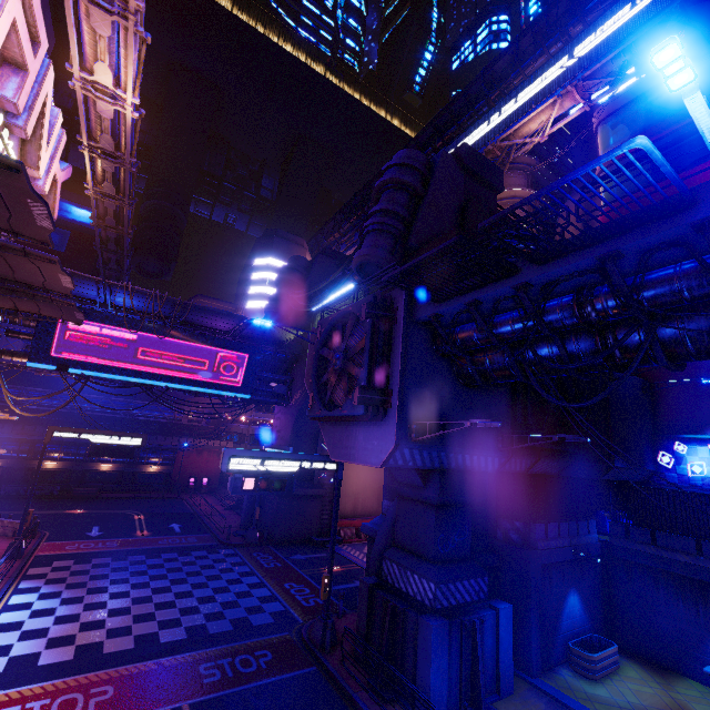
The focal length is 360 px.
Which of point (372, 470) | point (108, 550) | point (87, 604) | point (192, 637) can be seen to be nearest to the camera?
point (192, 637)

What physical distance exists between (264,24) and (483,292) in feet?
331

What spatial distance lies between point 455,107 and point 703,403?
3838cm

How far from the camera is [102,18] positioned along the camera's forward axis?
14.5 meters

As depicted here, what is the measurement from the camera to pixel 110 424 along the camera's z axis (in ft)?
143

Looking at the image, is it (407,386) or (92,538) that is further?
(92,538)

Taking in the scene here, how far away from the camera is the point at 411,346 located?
11.9m

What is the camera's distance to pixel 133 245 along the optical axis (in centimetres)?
6112

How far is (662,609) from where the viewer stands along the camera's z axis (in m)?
15.0

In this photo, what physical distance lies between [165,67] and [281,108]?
68.6 feet

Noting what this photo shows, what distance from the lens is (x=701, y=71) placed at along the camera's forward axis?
80.1 feet

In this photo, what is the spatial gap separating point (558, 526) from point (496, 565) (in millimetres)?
3471

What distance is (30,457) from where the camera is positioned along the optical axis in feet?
126

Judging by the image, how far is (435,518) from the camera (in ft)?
41.9

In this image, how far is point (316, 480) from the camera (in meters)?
30.5

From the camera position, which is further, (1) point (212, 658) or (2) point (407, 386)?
(1) point (212, 658)

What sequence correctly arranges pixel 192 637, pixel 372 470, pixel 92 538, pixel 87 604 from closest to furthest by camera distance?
pixel 192 637
pixel 87 604
pixel 92 538
pixel 372 470

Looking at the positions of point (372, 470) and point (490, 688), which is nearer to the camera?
point (490, 688)

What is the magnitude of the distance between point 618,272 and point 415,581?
11.5 m

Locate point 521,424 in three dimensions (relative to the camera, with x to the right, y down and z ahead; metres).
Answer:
(7.62, 3.16, 16.20)

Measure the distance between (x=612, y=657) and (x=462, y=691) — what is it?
7486mm

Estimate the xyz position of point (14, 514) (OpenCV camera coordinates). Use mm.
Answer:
(-27896, 13061, 29125)

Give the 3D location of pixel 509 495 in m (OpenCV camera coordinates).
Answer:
(7.51, 6.81, 17.23)
